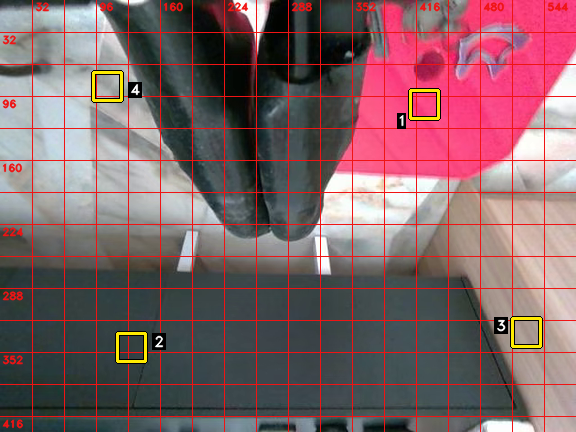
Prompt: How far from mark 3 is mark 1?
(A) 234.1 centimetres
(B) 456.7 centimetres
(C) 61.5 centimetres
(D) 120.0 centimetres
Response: C

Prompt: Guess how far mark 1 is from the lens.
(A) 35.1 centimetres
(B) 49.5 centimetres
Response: A

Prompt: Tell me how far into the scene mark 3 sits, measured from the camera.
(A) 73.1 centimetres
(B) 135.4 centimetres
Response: A

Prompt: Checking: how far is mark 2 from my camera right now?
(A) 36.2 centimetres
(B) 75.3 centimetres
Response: B

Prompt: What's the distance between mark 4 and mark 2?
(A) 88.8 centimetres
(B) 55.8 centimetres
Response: B

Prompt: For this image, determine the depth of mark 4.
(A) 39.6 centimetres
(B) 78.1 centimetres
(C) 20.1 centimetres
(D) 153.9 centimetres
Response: B

